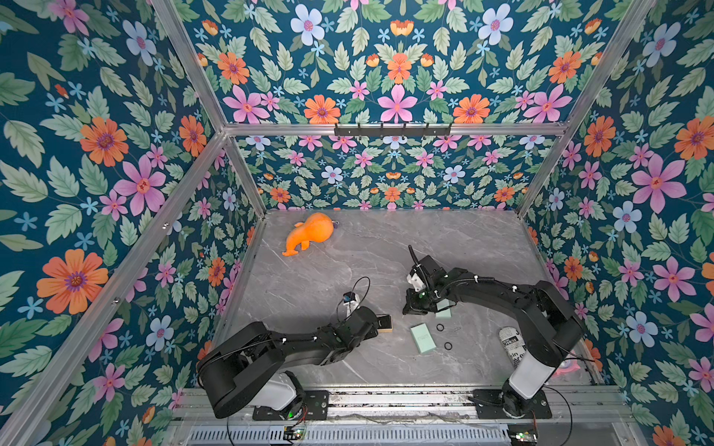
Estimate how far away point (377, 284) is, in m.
0.999
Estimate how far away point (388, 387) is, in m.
0.793
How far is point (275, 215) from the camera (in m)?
1.230
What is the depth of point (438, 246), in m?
1.104
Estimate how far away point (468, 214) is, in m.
1.231
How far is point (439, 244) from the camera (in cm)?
111.9
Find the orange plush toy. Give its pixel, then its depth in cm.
(318, 227), 108.3 cm
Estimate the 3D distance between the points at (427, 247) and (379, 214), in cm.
26.4
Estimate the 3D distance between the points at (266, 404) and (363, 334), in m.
0.259
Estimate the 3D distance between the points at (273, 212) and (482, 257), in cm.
92.2
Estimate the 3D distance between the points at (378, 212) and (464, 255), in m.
0.415
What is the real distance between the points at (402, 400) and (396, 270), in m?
0.429
